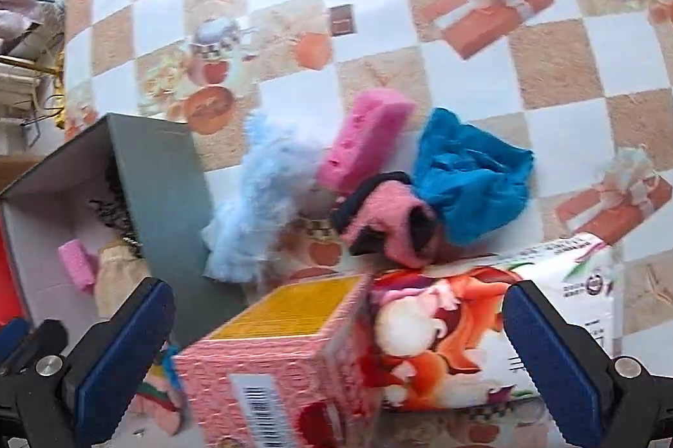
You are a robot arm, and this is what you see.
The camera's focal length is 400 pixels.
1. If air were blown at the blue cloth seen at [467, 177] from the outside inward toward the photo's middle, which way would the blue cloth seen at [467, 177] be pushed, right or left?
left
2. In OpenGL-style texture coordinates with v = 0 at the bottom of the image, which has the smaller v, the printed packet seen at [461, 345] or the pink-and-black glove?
the printed packet
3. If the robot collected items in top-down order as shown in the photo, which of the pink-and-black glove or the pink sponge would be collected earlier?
the pink sponge
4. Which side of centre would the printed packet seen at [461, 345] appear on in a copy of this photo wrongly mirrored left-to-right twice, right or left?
right
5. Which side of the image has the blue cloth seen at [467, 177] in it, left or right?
right
